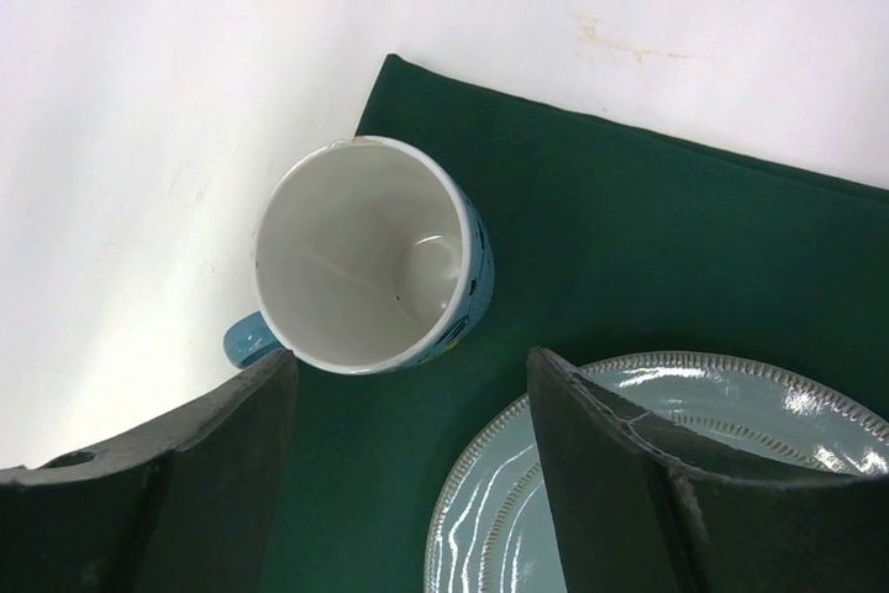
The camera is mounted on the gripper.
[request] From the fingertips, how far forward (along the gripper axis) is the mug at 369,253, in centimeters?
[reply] approx. 9.4 centimeters
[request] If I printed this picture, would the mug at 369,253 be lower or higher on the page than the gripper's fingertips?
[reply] higher
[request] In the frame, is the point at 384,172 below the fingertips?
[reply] no
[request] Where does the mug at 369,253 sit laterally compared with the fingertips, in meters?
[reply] left by 0.020 meters
